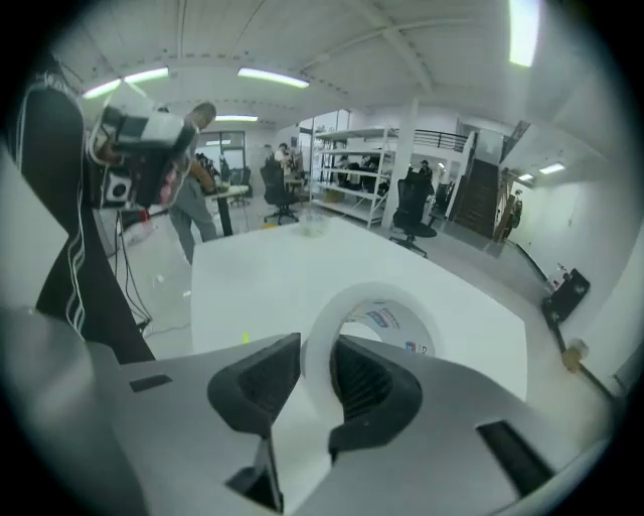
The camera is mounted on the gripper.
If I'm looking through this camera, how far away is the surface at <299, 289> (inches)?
11

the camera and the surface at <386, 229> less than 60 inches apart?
No

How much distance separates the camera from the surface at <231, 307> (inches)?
9

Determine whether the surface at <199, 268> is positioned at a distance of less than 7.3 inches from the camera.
No

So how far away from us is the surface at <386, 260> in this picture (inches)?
15

